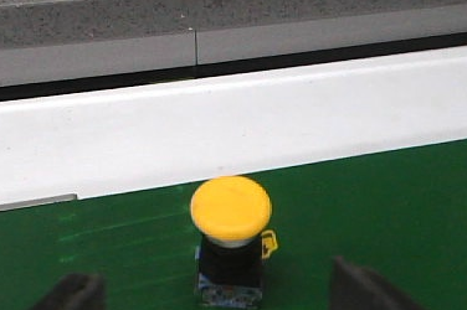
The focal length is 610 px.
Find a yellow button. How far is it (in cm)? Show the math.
Pixel: (230, 207)
Endpoints: (190, 208), (271, 208)
Span in pixels = 271 - 190 = 81 px
Physical span ~ 3.8 cm
Distance = focal length * physical span / span in pixels = 610 * 3.8 / 81 = 28.6 cm
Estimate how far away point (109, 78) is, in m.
0.573
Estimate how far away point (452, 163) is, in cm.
40.1
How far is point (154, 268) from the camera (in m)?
0.349
